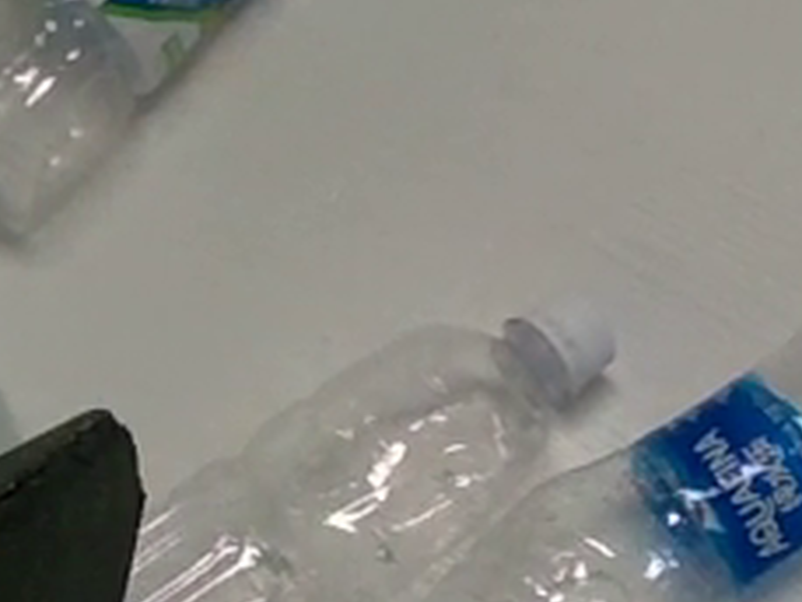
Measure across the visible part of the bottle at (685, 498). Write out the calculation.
Physical size ≈ 5.3 cm
Edges: (643, 439), (752, 594)
Apparent size = sqrt((752 - 643)^2 + (594 - 439)^2) = 189 px
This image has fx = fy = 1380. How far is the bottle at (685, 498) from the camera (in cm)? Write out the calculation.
Distance = focal length * physical size / apparent size = 1380 * 5.3 / 189 = 38.7 cm
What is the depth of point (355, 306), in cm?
47.6
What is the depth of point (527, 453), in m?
0.453
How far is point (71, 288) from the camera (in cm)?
48.1
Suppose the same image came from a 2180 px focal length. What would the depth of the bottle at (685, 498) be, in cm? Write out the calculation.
Distance = focal length * physical size / apparent size = 2180 * 5.3 / 189 = 61.1 cm
